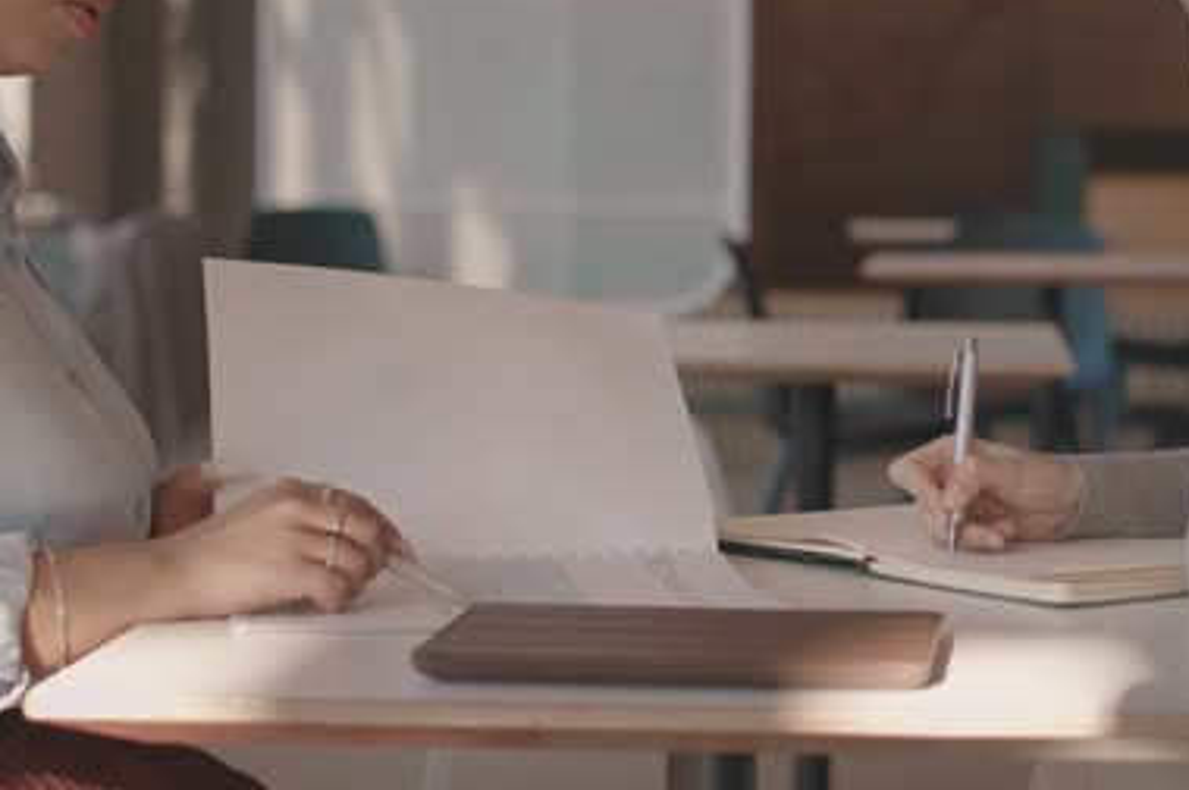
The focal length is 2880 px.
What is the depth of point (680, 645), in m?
1.491
